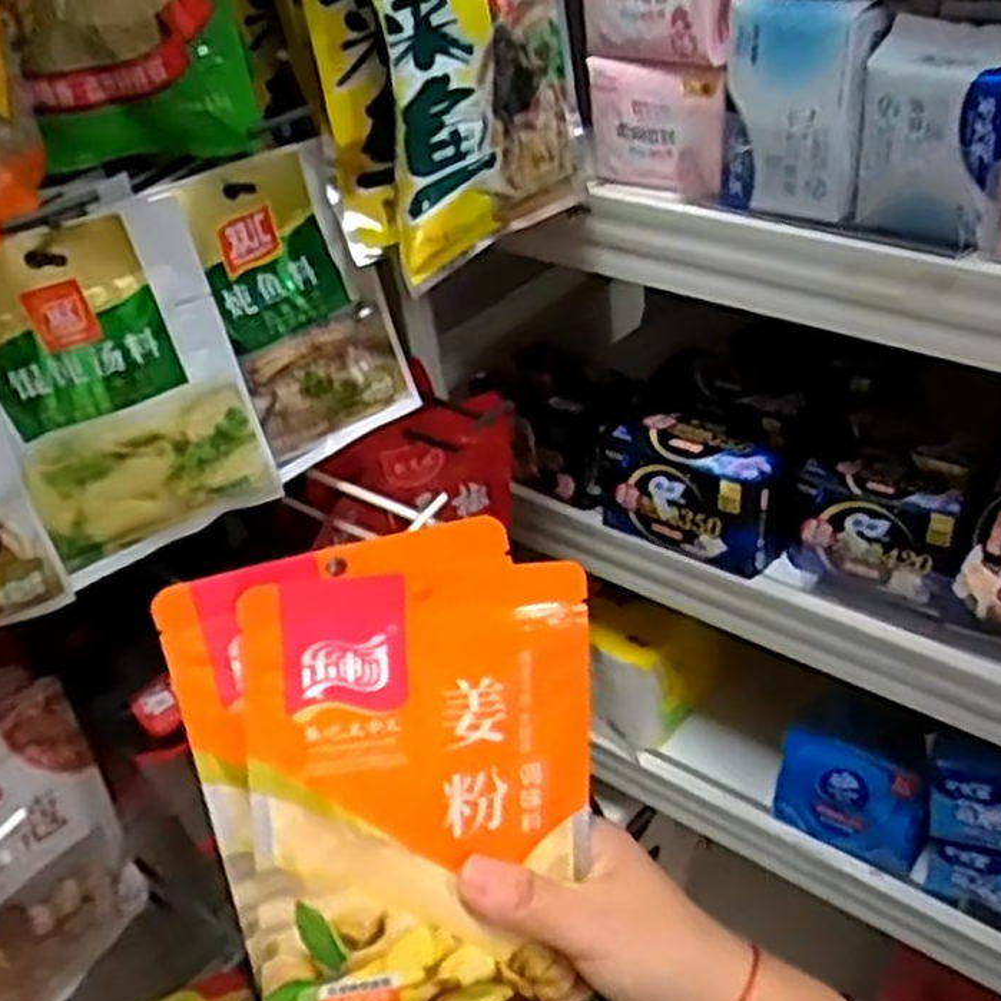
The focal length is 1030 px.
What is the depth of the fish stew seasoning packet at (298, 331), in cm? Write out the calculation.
Endpoints: (229, 162), (357, 439)
Physical span ~ 17.2 cm
Span in pixels = sqrt((357 - 229)**2 + (439 - 162)**2) = 305 px
Depth = focal length * physical span / span in pixels = 1030 * 17.2 / 305 = 58.1 cm
